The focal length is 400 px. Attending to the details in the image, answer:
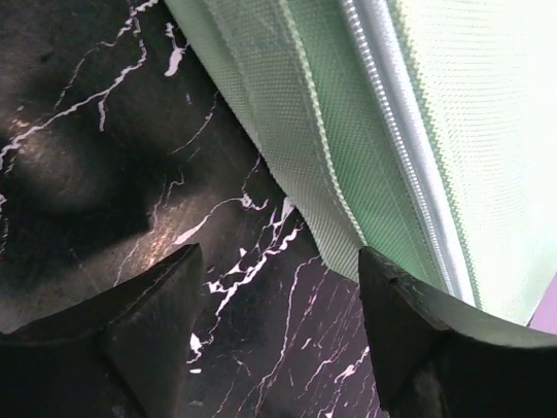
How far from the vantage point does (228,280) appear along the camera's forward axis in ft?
0.637

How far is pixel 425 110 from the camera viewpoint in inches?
3.98

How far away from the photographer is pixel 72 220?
0.141 metres

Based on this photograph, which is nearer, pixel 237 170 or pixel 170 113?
pixel 170 113

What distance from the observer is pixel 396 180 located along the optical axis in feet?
0.391

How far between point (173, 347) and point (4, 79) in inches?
3.68

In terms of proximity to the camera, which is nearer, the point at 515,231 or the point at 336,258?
the point at 515,231

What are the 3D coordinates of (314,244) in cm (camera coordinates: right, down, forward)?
(2.1, 2.0, 22.9)

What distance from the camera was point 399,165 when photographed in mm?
112

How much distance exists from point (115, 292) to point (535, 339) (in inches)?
3.48

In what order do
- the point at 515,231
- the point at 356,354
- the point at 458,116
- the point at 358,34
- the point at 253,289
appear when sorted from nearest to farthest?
the point at 358,34 → the point at 458,116 → the point at 515,231 → the point at 253,289 → the point at 356,354

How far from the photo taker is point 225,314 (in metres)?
0.199

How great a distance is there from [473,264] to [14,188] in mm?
156

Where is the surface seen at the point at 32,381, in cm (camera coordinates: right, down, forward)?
(-3.2, 2.3, 5.3)

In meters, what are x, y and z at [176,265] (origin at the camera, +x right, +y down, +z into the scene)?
(-0.031, 0.017, 0.122)

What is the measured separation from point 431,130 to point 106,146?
0.108m

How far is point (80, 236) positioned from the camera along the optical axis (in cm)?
14.4

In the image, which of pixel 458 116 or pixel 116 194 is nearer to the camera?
pixel 458 116

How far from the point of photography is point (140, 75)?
0.144 metres

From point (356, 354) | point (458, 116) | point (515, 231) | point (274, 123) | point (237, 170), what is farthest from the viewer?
point (356, 354)

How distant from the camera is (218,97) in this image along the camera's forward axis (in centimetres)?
16.6

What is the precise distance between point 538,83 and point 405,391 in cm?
11.4

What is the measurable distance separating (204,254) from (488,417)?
138 millimetres
